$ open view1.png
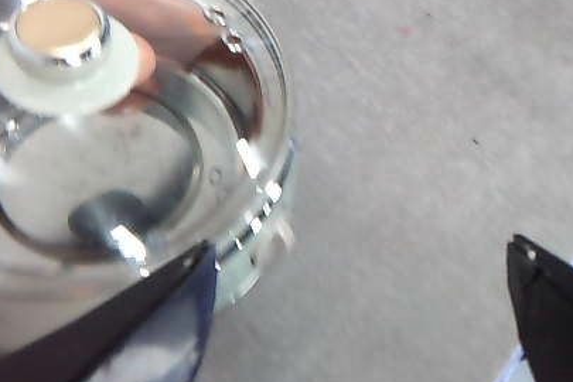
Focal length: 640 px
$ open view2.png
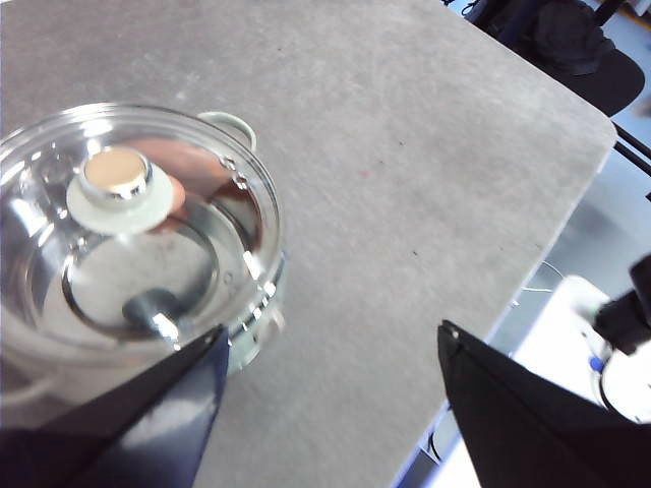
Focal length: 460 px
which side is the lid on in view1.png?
left
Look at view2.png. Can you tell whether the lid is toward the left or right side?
left
